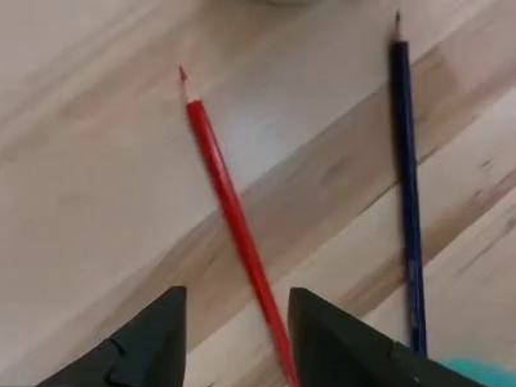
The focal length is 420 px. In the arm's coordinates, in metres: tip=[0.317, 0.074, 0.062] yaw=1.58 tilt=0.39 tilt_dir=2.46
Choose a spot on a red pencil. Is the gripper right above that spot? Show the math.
Red pencil: pixel (241, 239)
Where the gripper would land: (187, 271)
Error right in the picture ≈ 0.024 m
Error up in the picture ≈ 0.014 m
Picture right, in the arm's axes = (cos(yaw), sin(yaw)) = (cos(1.58), sin(1.58)) = (-0.009, 1.000)
Picture up, in the arm's axes = (-sin(yaw), cos(yaw)) = (-1.000, -0.009)
Move = error right * picture right + error up * picture up = 0.024 * (-0.009, 1.000) + 0.014 * (-1.000, -0.009) = (-0.014, 0.024) m
Target = tip + move = (0.317, 0.074) + (-0.014, 0.024) = (0.303, 0.098) m
Length of the move = sqrt((-0.014)^2 + 0.024^2) = 0.028 m
Lined up (within 0.02 m)? 0.028 >= 0.02, so no
